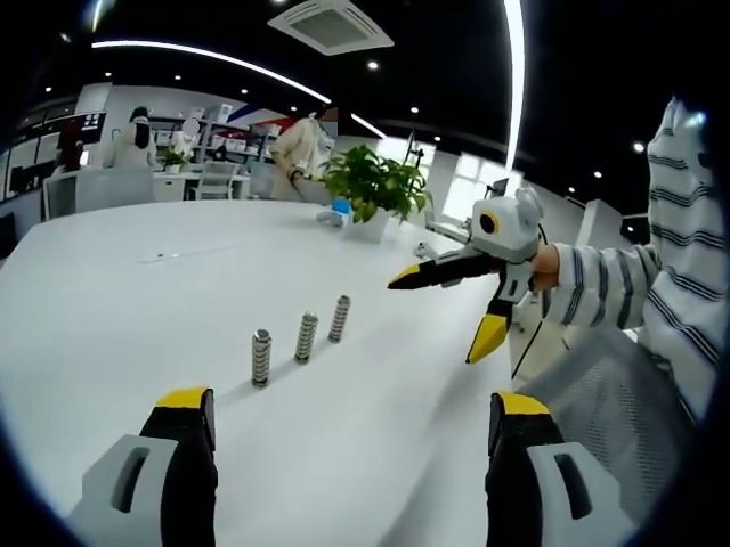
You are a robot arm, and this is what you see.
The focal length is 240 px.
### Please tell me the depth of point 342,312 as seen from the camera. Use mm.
Point 342,312 sits about 270mm away.

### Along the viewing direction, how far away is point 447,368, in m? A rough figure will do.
Looks like 0.29m.

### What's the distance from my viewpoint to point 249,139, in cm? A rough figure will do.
The camera is 349cm from point 249,139.

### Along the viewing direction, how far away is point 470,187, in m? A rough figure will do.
Point 470,187 sits about 4.75m away.

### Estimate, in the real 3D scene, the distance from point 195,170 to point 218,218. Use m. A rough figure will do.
Estimated: 3.18m.

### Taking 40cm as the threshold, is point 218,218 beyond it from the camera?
yes

